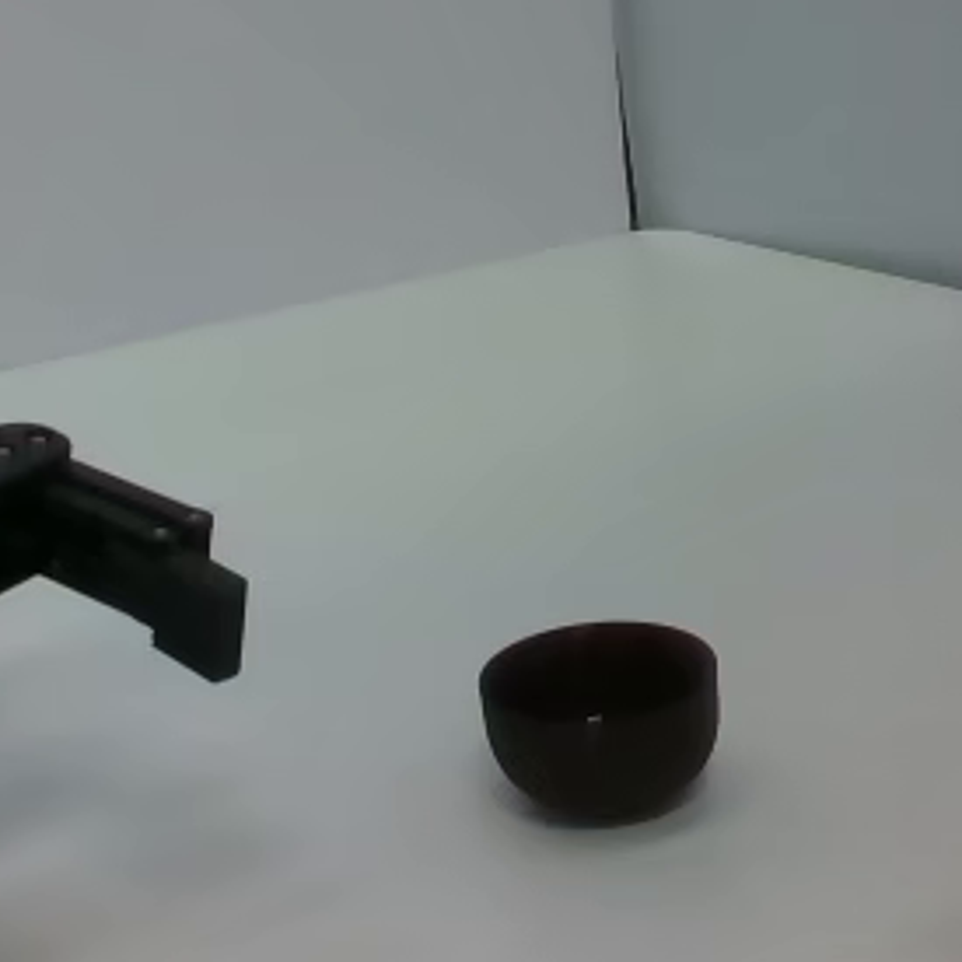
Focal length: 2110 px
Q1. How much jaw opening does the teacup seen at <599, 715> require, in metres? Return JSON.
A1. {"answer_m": 0.049}

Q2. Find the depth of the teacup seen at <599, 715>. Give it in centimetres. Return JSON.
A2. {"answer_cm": 47.2}

